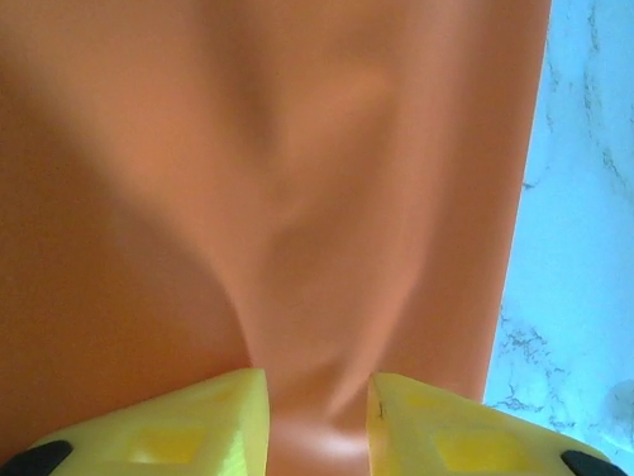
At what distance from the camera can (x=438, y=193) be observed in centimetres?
12.2

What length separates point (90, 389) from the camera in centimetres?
7.2

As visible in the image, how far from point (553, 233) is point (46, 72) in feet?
0.517

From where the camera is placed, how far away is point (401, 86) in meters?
0.106

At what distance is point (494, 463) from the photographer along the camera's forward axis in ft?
0.234

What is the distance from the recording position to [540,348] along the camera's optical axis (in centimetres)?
17.8

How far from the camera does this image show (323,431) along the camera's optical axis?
0.108m

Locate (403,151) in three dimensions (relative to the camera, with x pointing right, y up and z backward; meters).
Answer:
(0.019, 0.019, -0.110)

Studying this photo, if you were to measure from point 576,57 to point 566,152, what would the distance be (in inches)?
1.16

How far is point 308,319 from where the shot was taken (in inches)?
3.97

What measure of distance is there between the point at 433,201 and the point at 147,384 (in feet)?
0.253

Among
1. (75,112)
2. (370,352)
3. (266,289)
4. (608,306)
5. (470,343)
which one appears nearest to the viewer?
(75,112)

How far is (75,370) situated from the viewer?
0.070m

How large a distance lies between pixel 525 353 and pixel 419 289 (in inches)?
2.87

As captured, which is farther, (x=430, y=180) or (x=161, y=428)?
(x=430, y=180)

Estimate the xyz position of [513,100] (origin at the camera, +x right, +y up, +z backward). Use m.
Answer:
(0.053, 0.037, -0.134)

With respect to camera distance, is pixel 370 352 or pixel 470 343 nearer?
pixel 370 352

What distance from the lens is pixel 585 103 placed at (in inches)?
6.46

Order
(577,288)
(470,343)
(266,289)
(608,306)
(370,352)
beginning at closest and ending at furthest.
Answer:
(266,289) → (370,352) → (470,343) → (577,288) → (608,306)

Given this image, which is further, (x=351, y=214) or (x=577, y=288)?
(x=577, y=288)

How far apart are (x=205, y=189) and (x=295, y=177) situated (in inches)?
0.74

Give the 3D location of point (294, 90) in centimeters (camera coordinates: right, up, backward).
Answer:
(-0.4, 2.6, -8.9)

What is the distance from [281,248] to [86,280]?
36 mm
